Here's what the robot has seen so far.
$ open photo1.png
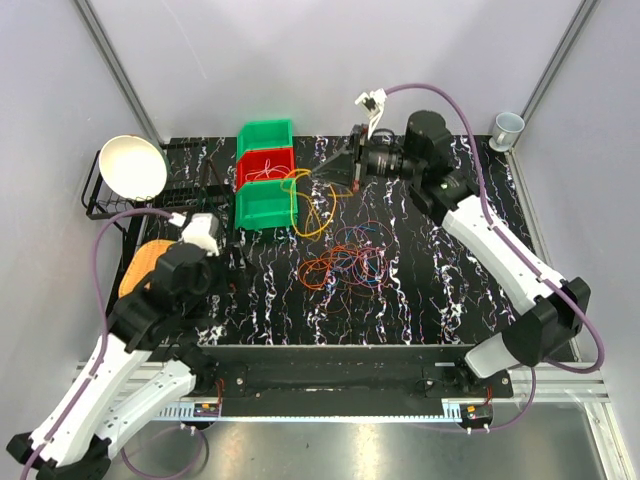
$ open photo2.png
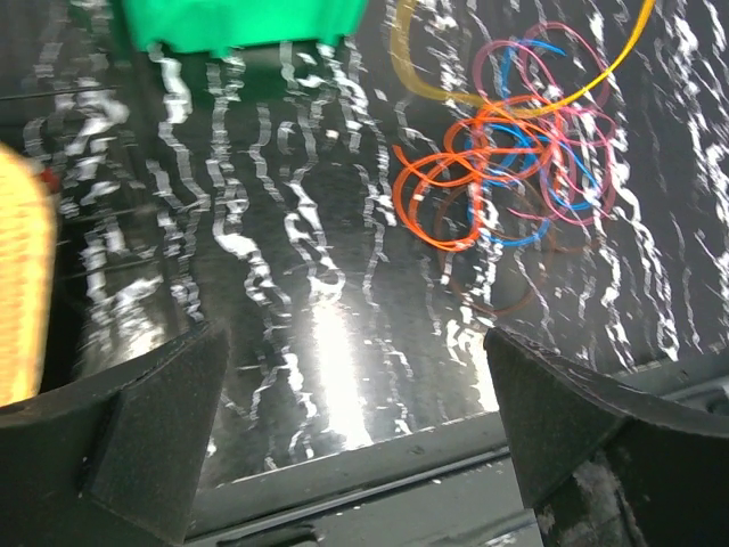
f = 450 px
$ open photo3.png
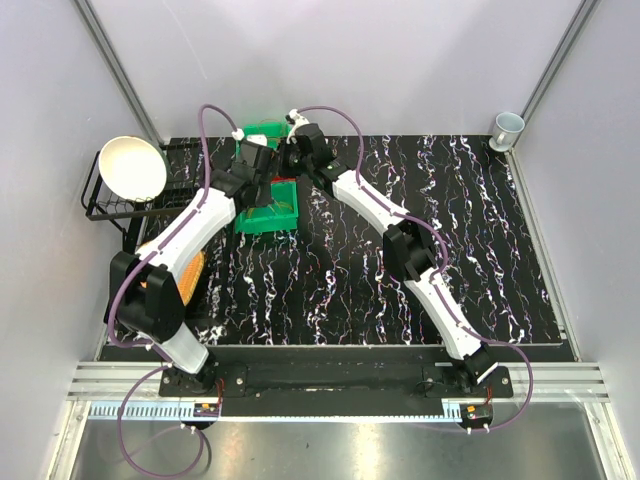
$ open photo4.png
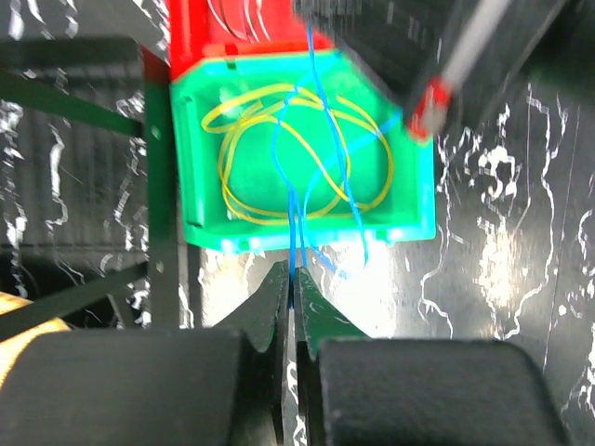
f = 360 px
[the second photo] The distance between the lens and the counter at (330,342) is 35.6 cm.
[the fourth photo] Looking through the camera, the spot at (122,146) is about 30.9 cm away.
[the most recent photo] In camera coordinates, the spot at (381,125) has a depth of 29.9 cm.
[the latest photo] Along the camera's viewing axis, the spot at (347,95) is 29.4 cm out.
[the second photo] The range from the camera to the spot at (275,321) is 34.6 cm.
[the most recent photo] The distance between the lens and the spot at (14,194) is 31.5 cm.
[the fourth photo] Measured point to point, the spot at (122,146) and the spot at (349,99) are 19.6 cm apart.
